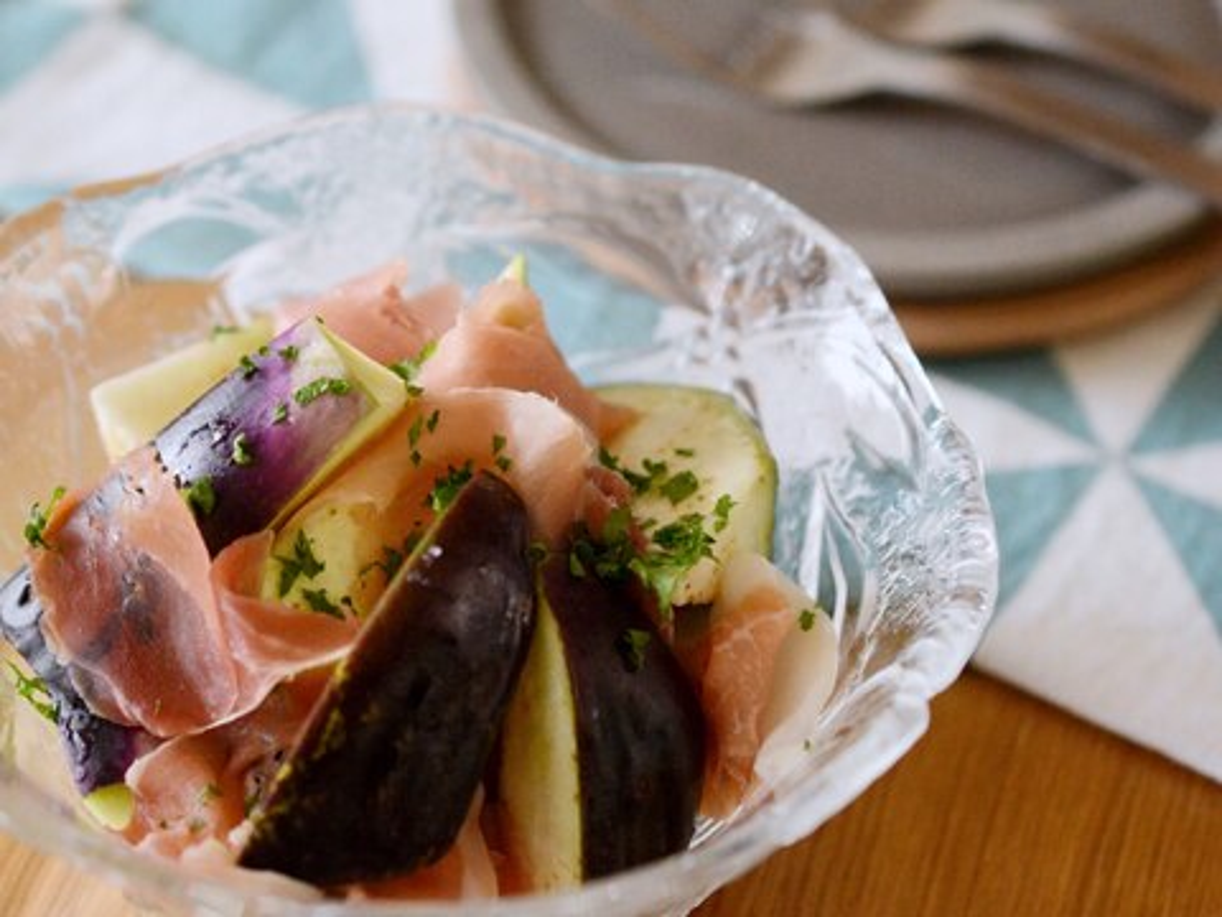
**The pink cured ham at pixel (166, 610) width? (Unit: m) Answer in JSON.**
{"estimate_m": 0.034}

